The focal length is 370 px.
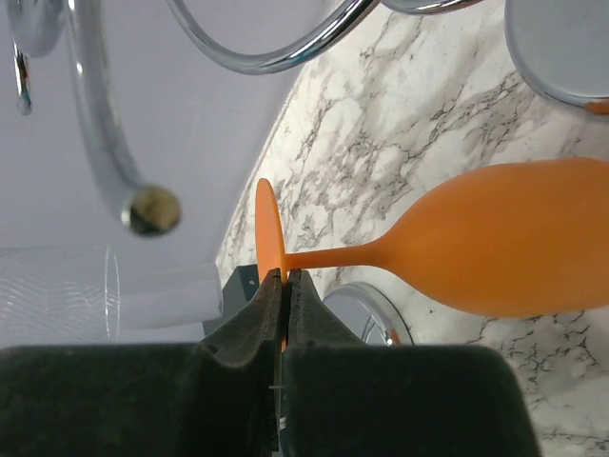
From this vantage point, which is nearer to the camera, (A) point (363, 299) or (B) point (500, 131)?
(B) point (500, 131)

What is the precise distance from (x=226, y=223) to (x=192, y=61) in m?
0.38

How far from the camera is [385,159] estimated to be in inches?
13.54

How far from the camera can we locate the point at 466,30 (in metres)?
0.26

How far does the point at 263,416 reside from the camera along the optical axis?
0.06 m

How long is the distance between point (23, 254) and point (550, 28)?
317 millimetres

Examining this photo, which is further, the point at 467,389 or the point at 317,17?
the point at 317,17

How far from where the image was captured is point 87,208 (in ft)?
1.96

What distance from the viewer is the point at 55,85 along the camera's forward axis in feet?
1.34

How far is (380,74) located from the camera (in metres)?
0.34

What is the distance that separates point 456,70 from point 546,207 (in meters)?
0.16

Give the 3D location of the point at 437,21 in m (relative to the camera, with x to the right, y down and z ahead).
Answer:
(0.100, -0.162, 0.285)

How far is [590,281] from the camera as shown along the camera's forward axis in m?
0.16

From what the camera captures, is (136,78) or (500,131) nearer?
(500,131)

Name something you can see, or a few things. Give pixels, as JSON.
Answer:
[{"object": "orange wine glass", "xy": [495, 243]}]

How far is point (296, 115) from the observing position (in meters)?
0.49

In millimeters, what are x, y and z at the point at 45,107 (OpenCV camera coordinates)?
(-303, -143, 426)

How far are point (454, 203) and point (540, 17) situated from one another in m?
0.13
